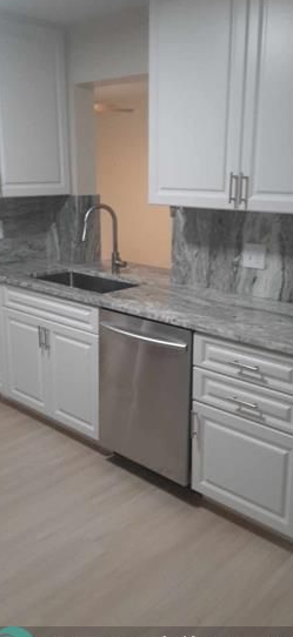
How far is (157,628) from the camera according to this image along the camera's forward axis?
181 cm

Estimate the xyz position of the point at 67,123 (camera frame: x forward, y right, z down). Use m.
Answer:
(3.39, -0.49, -1.21)

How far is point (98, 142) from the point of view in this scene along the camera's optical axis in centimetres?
675

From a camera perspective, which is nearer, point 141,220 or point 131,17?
point 131,17

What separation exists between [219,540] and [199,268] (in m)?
1.35

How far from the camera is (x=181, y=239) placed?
294cm

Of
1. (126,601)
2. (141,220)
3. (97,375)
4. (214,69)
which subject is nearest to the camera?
(126,601)

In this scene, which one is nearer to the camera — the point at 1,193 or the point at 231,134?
the point at 231,134

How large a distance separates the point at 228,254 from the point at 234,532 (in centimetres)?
131

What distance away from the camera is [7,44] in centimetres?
301

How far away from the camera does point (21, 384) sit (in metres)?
3.23

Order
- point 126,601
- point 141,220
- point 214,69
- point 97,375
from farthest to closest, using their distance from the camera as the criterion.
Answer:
point 141,220, point 97,375, point 214,69, point 126,601

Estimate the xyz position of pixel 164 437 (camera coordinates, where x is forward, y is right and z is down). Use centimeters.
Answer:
(246, 8, 54)

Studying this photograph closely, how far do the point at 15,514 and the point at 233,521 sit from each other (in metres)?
0.95

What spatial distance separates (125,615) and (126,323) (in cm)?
119

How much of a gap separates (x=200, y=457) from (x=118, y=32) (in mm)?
2308

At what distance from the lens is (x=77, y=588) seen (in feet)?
6.51

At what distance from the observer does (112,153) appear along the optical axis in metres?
6.74

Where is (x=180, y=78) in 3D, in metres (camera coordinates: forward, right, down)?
(2.41, 0.15, -1.06)

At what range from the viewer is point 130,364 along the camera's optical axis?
254 centimetres

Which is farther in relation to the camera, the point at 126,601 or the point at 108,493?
the point at 108,493

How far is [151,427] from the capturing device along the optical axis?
2.50 meters

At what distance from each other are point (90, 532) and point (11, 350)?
4.34 feet
